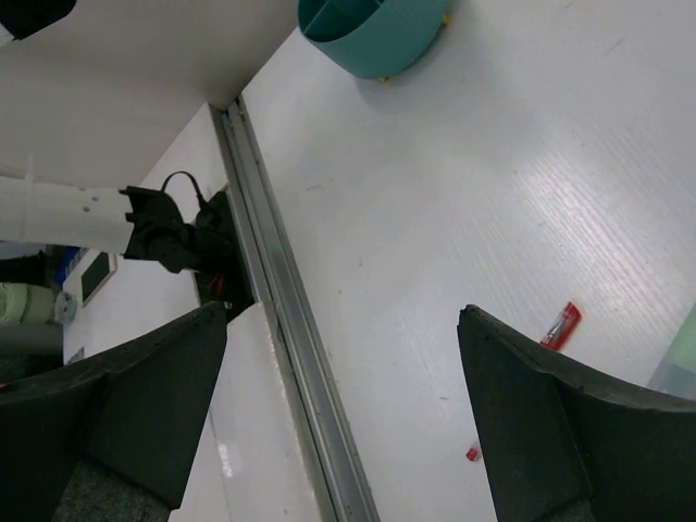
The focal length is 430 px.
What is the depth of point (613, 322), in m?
0.30
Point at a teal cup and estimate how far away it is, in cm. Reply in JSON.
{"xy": [375, 28], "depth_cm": 39.8}
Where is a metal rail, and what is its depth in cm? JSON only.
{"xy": [284, 294], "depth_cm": 52.9}
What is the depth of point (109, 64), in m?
0.63
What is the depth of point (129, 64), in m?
0.64
